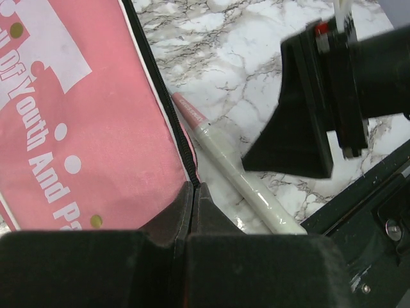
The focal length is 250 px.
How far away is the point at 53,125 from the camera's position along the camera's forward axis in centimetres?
17.5

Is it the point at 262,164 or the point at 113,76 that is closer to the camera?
the point at 113,76

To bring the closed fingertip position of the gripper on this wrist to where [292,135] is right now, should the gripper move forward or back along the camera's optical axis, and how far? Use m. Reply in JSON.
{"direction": "forward", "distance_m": 0.040}

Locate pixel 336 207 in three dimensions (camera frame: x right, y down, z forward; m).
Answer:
(0.176, 0.067, 0.337)

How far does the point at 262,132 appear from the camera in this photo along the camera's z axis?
0.669ft

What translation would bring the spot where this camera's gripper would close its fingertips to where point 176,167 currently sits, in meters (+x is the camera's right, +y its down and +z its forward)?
(-0.012, -0.012, 0.007)

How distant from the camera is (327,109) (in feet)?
0.53

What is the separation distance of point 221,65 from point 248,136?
0.329 feet

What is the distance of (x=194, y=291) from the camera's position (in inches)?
1.12

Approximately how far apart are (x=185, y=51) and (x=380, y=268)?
0.38 metres

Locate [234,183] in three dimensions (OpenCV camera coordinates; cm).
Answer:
(2.9, 2.8, 26.4)

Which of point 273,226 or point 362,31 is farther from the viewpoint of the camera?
point 362,31

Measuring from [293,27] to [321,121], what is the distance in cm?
31.0

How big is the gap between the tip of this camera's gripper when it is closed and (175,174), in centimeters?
1.6

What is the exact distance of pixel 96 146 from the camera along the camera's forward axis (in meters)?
0.17

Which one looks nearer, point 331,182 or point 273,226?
point 273,226

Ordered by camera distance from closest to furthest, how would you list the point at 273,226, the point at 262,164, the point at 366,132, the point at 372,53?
the point at 372,53 < the point at 366,132 < the point at 262,164 < the point at 273,226

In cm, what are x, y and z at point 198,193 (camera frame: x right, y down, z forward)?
(-0.4, 1.8, 12.6)

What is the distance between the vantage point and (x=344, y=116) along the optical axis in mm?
162

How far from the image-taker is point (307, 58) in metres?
0.15

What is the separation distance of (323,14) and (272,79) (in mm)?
207

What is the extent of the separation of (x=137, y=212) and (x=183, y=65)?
20.8 cm

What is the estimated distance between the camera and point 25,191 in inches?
6.90

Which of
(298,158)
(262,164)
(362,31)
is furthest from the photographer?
(362,31)

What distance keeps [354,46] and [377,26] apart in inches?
18.52

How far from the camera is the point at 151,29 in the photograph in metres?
0.30

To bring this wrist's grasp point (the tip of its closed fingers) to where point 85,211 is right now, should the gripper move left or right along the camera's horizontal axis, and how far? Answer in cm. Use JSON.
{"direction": "left", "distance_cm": 7.6}
